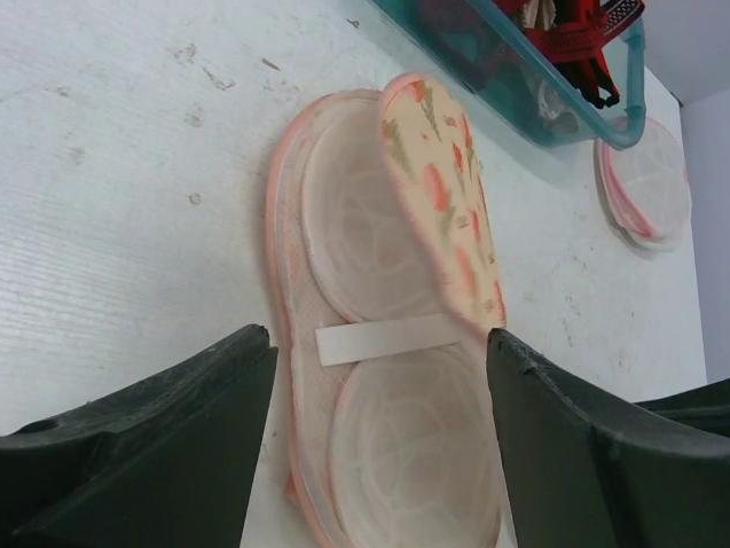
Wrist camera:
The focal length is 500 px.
(1) If I'm looking through this camera, how far away is pixel [34, 143]? (Unit: inches) Answer in JSON.
Solution: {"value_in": 9.4}
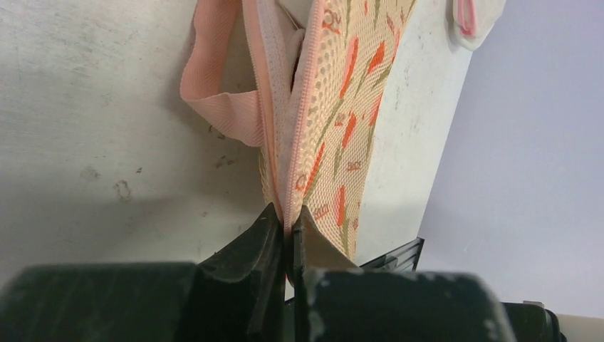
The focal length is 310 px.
(2) If I'm looking through this camera, how far away is pixel [298, 187]? (Unit: inches) Answer in JSON.
Solution: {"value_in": 4.5}
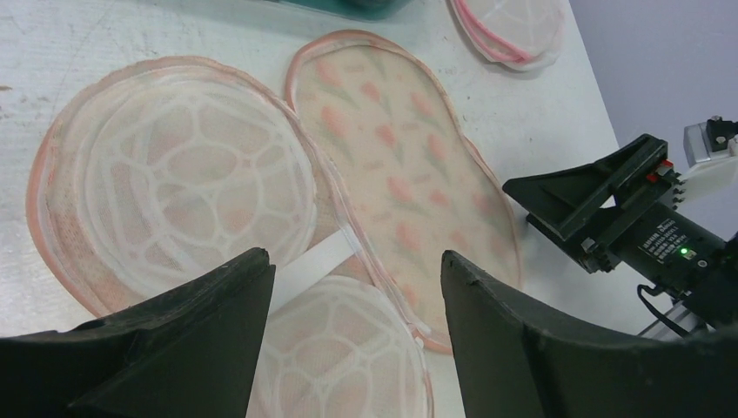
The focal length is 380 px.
(3) If I'm looking through this camera, how far away is pixel [660, 246]? (Unit: inches) Answer in JSON.
Solution: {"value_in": 11.6}
